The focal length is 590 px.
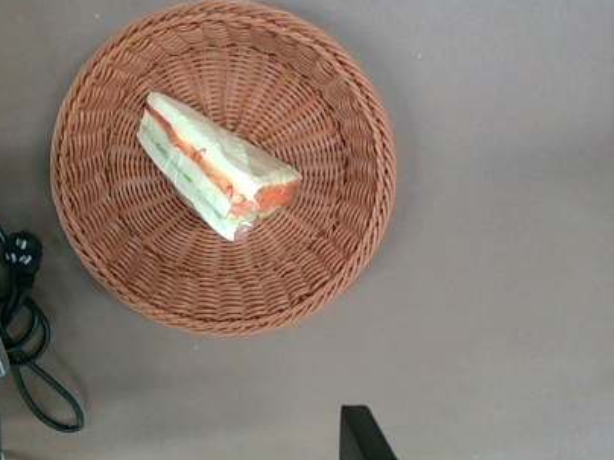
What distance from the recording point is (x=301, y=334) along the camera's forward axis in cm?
60.8

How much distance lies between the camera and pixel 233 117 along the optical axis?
51.5 centimetres

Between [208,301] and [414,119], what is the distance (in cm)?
25.3

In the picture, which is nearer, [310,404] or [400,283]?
[400,283]

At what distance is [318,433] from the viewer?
0.649 meters

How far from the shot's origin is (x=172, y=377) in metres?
0.615

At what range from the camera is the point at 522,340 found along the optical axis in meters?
0.627

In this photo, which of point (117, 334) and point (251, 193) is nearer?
point (251, 193)

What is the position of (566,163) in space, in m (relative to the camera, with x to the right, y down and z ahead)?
(0.240, -0.063, 0.567)

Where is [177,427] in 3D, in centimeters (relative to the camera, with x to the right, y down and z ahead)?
(-14.0, 21.1, 63.6)

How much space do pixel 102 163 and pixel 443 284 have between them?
34.8cm

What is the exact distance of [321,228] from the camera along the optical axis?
55.6 centimetres

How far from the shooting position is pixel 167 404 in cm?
62.6

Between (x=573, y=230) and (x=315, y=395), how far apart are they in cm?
30.5

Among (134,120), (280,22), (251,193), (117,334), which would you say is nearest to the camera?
(251,193)

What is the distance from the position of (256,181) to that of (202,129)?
0.231 feet

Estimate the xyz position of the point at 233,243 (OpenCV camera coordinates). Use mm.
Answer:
(-70, 12, 554)

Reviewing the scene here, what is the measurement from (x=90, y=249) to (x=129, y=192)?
0.065 m

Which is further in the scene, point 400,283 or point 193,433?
point 193,433

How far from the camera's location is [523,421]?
0.659m

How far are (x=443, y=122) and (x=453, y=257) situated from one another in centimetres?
13.4

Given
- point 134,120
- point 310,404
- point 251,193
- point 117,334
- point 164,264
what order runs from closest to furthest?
point 251,193 → point 134,120 → point 164,264 → point 117,334 → point 310,404

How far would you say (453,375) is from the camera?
0.636 meters
